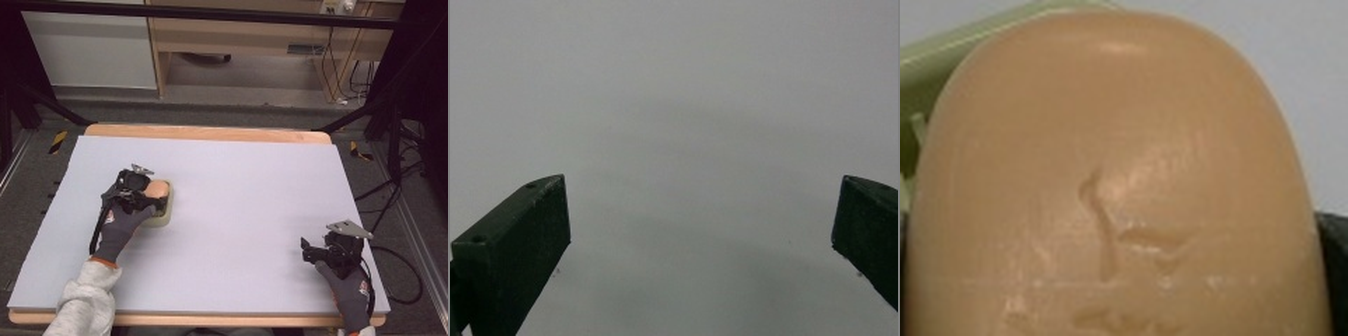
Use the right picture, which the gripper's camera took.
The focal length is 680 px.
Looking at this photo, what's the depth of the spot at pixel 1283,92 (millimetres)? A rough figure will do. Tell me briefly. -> 177mm from the camera.
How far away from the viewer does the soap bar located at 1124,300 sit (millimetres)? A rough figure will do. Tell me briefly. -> 74mm, roughly.
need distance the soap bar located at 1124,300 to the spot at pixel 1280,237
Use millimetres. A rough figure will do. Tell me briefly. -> Close to 21mm.
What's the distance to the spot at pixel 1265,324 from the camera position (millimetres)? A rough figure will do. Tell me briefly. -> 77mm or so.
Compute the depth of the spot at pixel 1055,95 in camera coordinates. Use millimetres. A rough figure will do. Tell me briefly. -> Looks like 85mm.
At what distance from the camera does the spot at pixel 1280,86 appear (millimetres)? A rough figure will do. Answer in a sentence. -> The camera is 178mm from the spot at pixel 1280,86.
